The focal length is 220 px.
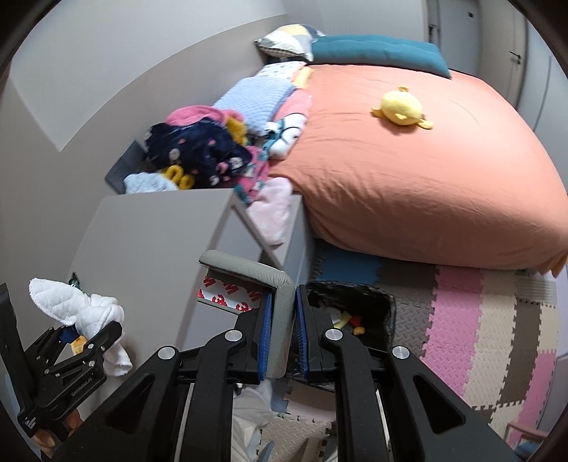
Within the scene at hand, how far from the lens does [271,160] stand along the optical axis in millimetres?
749

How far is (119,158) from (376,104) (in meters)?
1.092

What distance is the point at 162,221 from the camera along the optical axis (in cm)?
34.5

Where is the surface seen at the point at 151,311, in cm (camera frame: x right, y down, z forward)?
(-19.2, 10.5, 26.2)

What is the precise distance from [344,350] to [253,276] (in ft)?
0.202

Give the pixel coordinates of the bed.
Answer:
[408, 185]

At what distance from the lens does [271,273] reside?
11.3 centimetres

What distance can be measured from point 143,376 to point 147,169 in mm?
776

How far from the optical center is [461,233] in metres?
0.611

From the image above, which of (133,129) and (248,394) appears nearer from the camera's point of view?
(133,129)

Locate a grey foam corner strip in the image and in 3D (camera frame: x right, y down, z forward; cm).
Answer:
(270,281), at (-0.7, 2.2, 11.2)

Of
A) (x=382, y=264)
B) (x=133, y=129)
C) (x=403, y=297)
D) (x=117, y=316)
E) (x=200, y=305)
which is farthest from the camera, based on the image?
(x=382, y=264)

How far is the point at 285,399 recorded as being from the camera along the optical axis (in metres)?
0.758

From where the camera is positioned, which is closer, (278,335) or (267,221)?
(278,335)

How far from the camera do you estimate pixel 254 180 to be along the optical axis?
2.130ft

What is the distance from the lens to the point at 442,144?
0.638 meters

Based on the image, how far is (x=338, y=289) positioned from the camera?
29.26 inches

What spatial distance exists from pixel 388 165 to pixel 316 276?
0.596 m

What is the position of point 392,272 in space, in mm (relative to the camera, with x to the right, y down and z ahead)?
(504, 152, 917)
